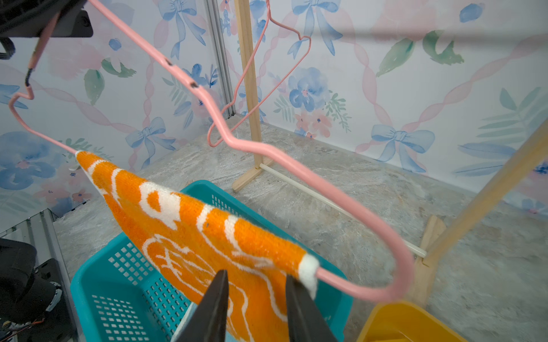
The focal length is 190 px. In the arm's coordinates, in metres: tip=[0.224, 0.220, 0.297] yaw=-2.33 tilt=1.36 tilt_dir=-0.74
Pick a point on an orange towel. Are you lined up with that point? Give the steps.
Orange towel: at (191, 239)
Spot straight below the gripper: (263, 280)
Offset right in the image ≈ -0.047 m
Offset up in the image ≈ 0.026 m
Image right, in the arm's axes = (cos(yaw), sin(yaw)) = (cos(-2.33), sin(-2.33)) = (-0.688, -0.725)
Image up, in the arm's axes = (-sin(yaw), cos(yaw)) = (0.725, -0.688)
Move = offset right × image right + offset up × image up = -0.047 × (-0.688, -0.725) + 0.026 × (0.725, -0.688) = (0.051, 0.016) m
Target = tip + move = (0.224, 0.220) + (0.051, 0.016) = (0.275, 0.236) m
Distance to move = √(0.051² + 0.016²) = 0.053 m
Lined up (within 0.02 m)? 0.053 ≥ 0.02, so no
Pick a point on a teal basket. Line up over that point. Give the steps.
Teal basket: at (130, 307)
Spot straight below the gripper: (263, 280)
Offset right in the image ≈ -0.258 m
Offset up in the image ≈ 0.079 m (as if seen from straight overhead; perspective puts the point's pixel below the landing spot)
Image right, in the arm's axes = (cos(yaw), sin(yaw)) = (cos(-2.33), sin(-2.33)) = (-0.688, -0.725)
Image up, in the arm's axes = (-sin(yaw), cos(yaw)) = (0.725, -0.688)
Move = offset right × image right + offset up × image up = -0.258 × (-0.688, -0.725) + 0.079 × (0.725, -0.688) = (0.235, 0.133) m
Target = tip + move = (0.224, 0.220) + (0.235, 0.133) = (0.459, 0.353) m
Distance to move = √(0.235² + 0.133²) = 0.270 m
Already lined up (within 0.02 m)? 0.270 ≥ 0.02, so no
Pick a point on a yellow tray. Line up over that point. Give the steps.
Yellow tray: at (398, 322)
Spot straight below the gripper: (263, 280)
Offset right in the image ≈ 0.183 m
Offset up in the image ≈ 0.052 m (as if seen from straight overhead; perspective puts the point's pixel below the landing spot)
Image right, in the arm's axes = (cos(yaw), sin(yaw)) = (cos(-2.33), sin(-2.33)) = (-0.688, -0.725)
Image up, in the arm's axes = (-sin(yaw), cos(yaw)) = (0.725, -0.688)
Move = offset right × image right + offset up × image up = 0.183 × (-0.688, -0.725) + 0.052 × (0.725, -0.688) = (-0.088, -0.168) m
Target = tip + move = (0.224, 0.220) + (-0.088, -0.168) = (0.136, 0.052) m
Distance to move = √((-0.088)² + (-0.168)²) = 0.190 m
Already lined up (within 0.02 m)? 0.190 ≥ 0.02, so no
